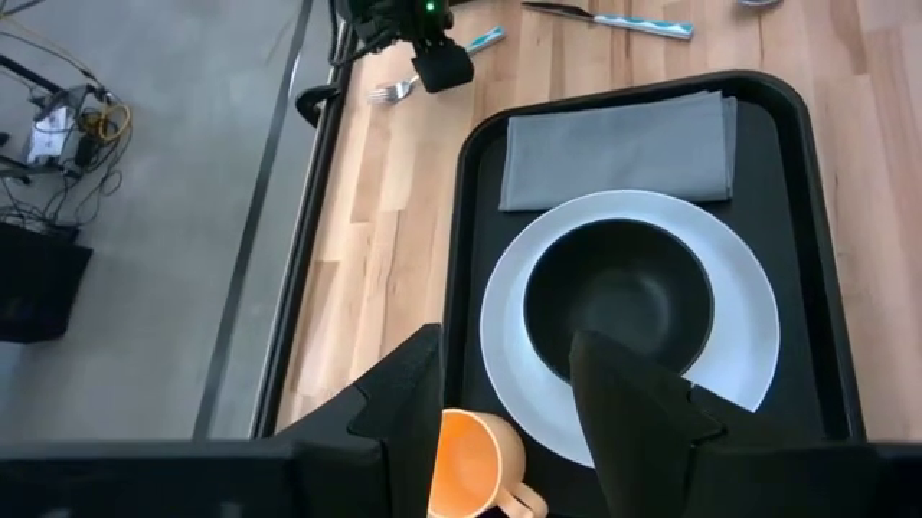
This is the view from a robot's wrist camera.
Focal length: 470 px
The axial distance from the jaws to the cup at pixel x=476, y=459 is 0.247 metres.
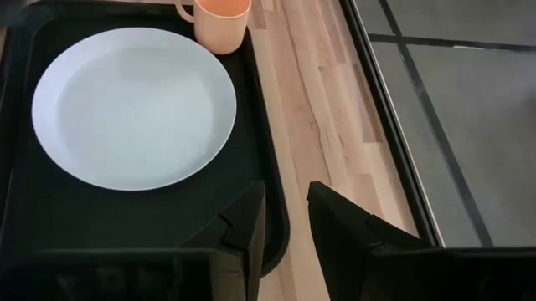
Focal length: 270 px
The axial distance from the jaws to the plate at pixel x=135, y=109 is 0.291 metres.
